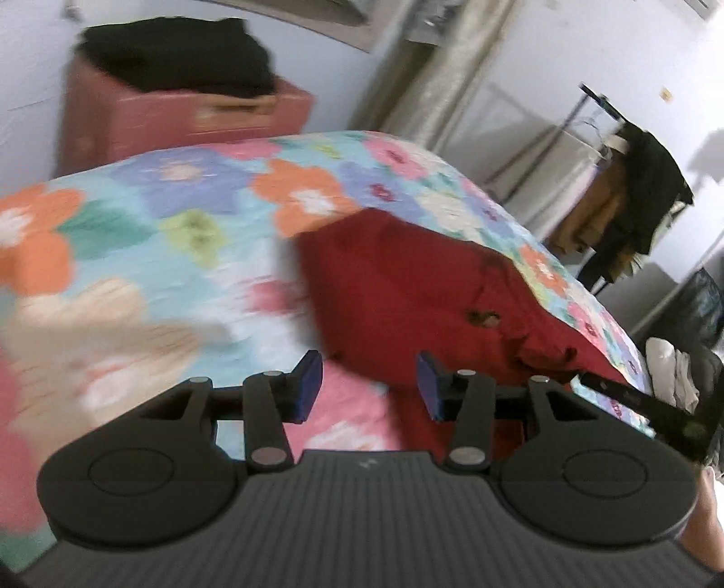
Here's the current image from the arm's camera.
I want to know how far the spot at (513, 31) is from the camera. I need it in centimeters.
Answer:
Maybe 107.8 cm.
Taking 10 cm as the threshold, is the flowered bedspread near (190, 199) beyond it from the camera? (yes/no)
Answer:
Yes.
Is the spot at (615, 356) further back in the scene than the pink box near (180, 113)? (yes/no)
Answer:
Yes.
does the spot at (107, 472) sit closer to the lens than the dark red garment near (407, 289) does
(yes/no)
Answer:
Yes.
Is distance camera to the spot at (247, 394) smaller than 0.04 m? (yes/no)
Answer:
No.
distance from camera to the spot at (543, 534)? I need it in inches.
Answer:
1.5 in from the camera.
